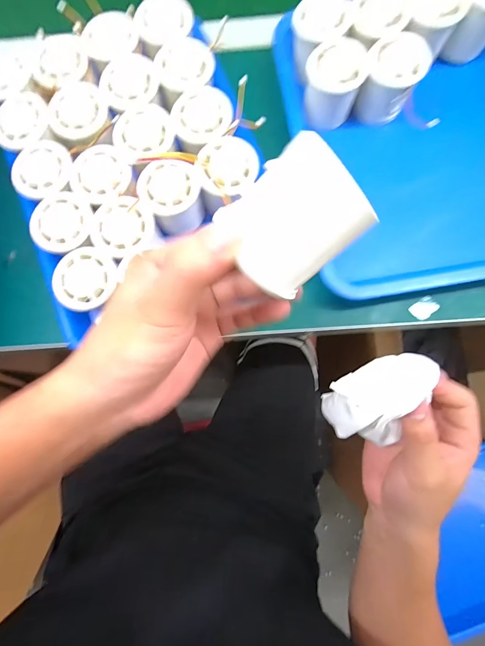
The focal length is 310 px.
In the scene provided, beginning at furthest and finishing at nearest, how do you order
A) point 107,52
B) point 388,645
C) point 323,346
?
point 323,346 > point 107,52 > point 388,645

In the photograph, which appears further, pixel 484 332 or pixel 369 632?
pixel 484 332

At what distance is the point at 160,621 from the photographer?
256mm

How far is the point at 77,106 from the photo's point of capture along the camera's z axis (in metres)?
0.311

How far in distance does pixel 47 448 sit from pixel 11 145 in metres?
0.310

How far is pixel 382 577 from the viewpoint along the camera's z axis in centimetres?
28.0

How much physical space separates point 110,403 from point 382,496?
0.231m

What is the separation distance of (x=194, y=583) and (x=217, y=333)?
265mm

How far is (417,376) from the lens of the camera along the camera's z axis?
218 mm

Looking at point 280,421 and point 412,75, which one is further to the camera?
point 280,421

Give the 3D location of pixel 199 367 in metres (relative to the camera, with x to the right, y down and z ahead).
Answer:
(-0.029, 0.030, 0.205)

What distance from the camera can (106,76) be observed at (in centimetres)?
31.5

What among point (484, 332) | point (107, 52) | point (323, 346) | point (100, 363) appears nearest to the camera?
point (100, 363)

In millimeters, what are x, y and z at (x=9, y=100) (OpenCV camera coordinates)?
(-235, -224, 314)

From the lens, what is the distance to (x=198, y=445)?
1.549 feet

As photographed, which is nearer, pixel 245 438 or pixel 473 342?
pixel 245 438

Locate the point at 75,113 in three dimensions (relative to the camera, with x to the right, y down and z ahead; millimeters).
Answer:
(-166, -208, 310)

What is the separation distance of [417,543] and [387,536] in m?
0.028

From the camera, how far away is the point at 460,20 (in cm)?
32.2

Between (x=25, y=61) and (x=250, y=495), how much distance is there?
0.567 meters

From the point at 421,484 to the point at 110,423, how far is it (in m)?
0.211

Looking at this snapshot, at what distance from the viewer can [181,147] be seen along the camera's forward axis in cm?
30.7

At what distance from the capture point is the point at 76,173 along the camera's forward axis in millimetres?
300
